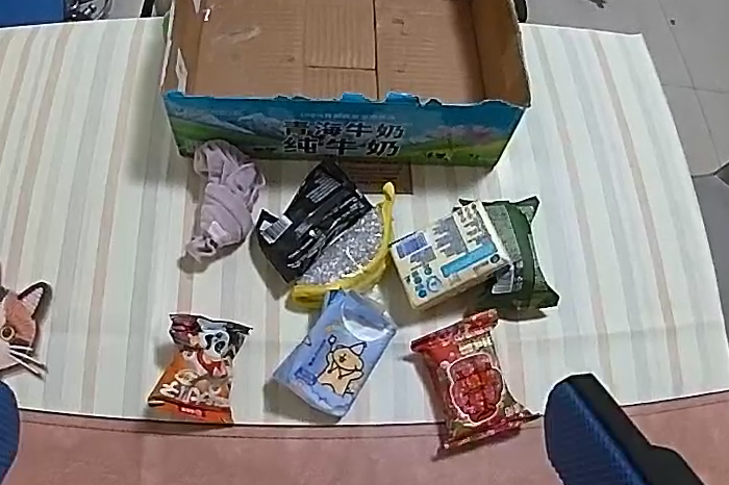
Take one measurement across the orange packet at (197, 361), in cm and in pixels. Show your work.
Actual size ≈ 8.9 cm
Opposite edges: (187, 421), (206, 317)
Size in pixels = √((206 - 187)² + (421 - 317)²) = 106 px
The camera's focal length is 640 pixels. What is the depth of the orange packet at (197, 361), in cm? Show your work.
Depth = focal length × actual size / size in pixels = 640 × 8.9 / 106 = 53.7 cm
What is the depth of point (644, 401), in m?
0.51
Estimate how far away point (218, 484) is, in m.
0.49
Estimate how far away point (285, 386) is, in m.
0.53
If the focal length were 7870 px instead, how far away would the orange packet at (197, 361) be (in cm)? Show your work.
Depth = focal length × actual size / size in pixels = 7870 × 8.9 / 106 = 660.8 cm
